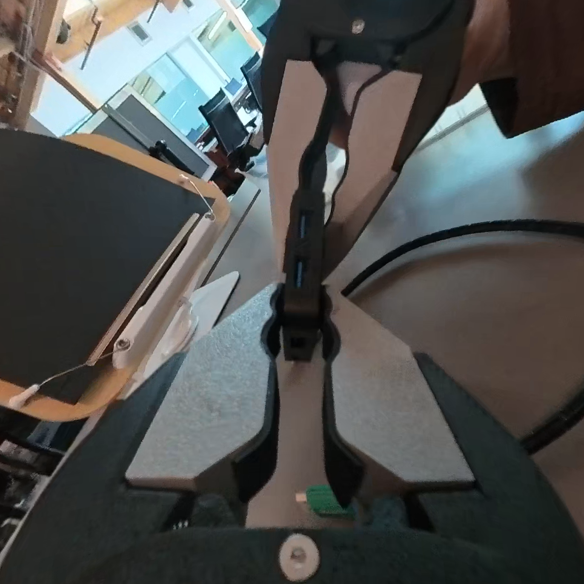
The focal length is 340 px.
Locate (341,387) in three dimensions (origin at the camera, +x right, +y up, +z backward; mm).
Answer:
(12, -24, -82)

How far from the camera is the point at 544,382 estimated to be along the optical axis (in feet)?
0.473

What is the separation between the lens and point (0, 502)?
1.911 meters

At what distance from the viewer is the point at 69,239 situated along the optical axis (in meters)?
0.380

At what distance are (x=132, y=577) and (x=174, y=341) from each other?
0.467m

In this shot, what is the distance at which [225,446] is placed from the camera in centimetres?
6.8

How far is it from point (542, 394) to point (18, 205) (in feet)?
1.640

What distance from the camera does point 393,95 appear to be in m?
0.159

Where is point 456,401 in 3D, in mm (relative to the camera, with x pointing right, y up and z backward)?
(39, -26, -77)

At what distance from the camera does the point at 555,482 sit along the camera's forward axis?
0.119 meters

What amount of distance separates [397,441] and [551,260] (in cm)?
17.0

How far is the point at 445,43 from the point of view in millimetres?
152

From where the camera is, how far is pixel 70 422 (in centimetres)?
158.9

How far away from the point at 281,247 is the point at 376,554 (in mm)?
147

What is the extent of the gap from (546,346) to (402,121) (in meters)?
0.122

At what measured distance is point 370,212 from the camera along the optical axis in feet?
0.547

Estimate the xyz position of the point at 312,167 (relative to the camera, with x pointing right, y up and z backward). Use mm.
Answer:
(12, 65, -188)
